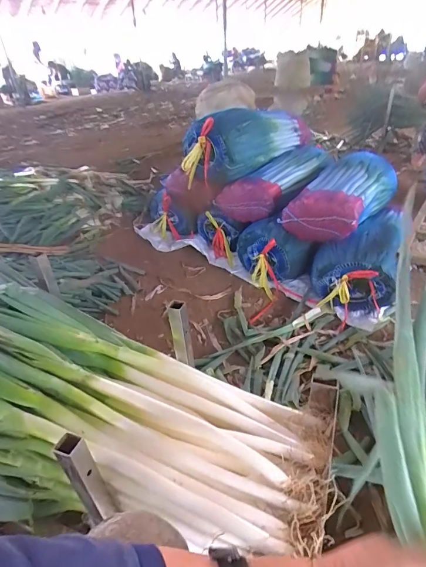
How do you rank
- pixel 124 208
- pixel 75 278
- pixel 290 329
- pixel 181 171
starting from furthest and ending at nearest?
pixel 124 208, pixel 181 171, pixel 75 278, pixel 290 329

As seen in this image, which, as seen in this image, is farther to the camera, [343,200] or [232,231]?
[232,231]

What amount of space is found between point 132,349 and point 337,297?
834 millimetres

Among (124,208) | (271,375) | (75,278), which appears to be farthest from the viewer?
(124,208)

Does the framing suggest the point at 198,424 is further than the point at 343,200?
No

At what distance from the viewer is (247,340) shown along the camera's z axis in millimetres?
1139

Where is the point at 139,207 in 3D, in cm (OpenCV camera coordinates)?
(-43.1, -44.8, 204.2)

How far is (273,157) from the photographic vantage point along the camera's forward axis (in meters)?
1.585

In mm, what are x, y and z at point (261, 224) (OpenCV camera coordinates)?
(201, -242, 1424)

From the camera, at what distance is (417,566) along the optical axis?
242 millimetres

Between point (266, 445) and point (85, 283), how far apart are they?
101.3 centimetres

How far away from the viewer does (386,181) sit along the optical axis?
142.8 cm

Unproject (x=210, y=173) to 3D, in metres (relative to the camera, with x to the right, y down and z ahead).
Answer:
(-0.011, -0.470, 1.481)

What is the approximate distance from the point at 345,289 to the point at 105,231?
1277mm

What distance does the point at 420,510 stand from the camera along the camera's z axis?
28.1 cm

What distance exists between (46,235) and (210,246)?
872mm

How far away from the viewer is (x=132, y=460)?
18.36 inches

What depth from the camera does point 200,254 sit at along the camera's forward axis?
1598mm

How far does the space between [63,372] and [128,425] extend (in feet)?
0.458

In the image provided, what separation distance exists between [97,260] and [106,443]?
123.8 centimetres

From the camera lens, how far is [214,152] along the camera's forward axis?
1.415 metres

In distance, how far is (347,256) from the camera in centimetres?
117.7

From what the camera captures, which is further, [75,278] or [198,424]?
[75,278]
